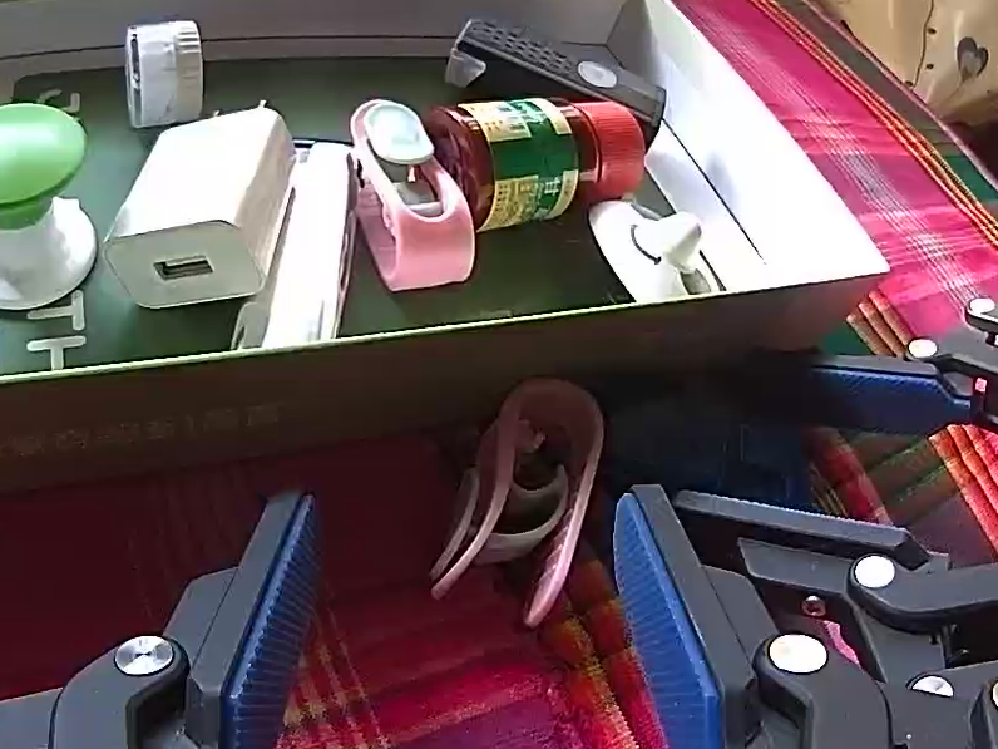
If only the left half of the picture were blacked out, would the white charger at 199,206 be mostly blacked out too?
Yes.
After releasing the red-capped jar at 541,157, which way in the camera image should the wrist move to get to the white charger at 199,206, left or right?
Left.
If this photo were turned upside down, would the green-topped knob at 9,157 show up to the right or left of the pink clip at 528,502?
Right.
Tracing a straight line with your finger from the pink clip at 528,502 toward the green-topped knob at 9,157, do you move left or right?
Left.
